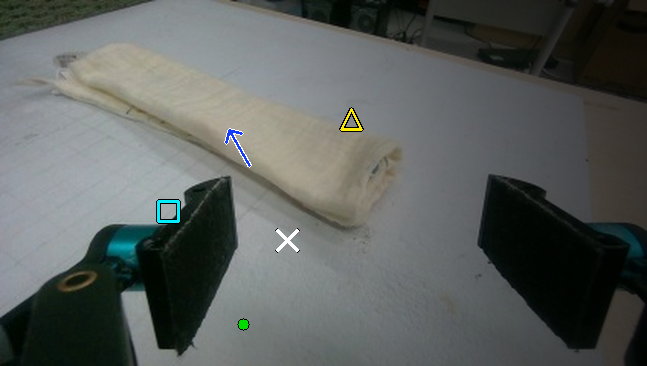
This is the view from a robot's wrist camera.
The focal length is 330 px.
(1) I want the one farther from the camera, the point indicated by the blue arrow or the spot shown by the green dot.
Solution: point indicated by the blue arrow
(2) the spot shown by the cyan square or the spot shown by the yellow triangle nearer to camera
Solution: spot shown by the cyan square
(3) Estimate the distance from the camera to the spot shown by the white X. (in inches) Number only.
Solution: 7.6
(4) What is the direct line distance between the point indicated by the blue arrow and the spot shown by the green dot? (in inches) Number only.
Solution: 5.0
